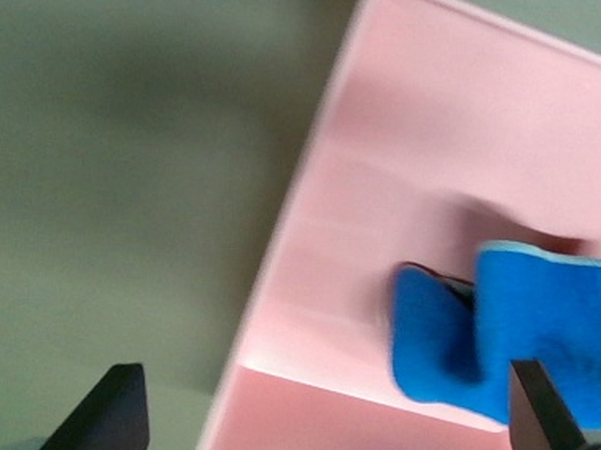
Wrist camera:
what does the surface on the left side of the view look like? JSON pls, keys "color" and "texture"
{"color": "grey-green", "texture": "smooth"}

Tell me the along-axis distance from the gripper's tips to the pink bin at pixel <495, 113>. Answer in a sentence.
Depth-wise, along the approach, the pink bin at pixel <495, 113> lies in front of the fingers by 22.3 centimetres.

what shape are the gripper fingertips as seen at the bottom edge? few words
dark, tapered, pointed wedges

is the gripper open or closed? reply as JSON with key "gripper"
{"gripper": "open"}

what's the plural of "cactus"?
The plural of "cactus" is "cacti", though "cactuses" is also accepted.

